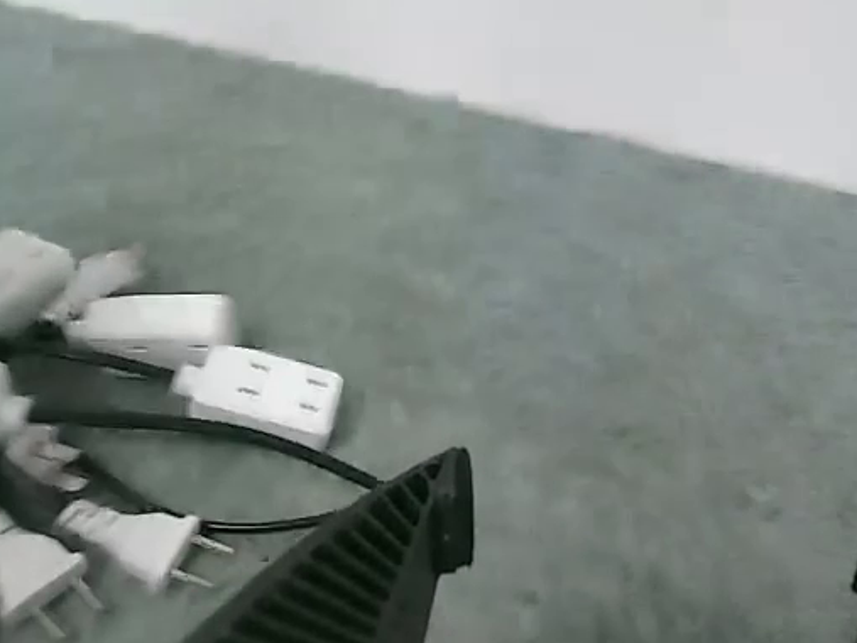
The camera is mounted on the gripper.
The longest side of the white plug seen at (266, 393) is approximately 2.5 inches.
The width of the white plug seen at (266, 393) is 1.2 inches.
